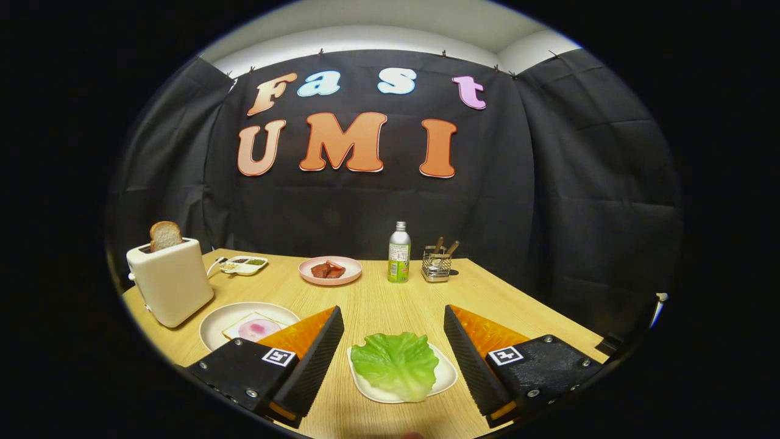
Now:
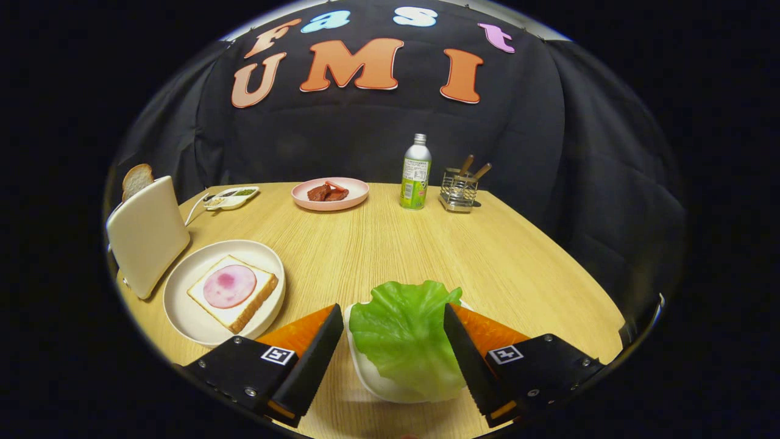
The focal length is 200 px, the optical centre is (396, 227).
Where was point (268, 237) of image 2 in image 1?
[283, 302]
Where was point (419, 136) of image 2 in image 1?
[400, 224]
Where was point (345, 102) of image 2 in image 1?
[339, 184]
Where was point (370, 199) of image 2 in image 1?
[363, 275]
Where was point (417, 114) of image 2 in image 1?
[401, 194]
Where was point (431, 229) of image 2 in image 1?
[412, 298]
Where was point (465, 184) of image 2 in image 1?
[441, 258]
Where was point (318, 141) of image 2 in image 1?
[317, 219]
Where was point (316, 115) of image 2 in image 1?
[315, 195]
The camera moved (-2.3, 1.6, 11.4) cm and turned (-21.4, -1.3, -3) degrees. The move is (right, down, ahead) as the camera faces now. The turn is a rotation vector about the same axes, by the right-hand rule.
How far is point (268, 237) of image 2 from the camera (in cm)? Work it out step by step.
Match in image 1: (283, 302)
Lens distortion: too large to triangulate
Depth ≈ 33.2 cm
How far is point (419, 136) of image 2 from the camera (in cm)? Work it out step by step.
Match in image 1: (400, 224)
Lens distortion: too large to triangulate
Depth ≈ 40.6 cm
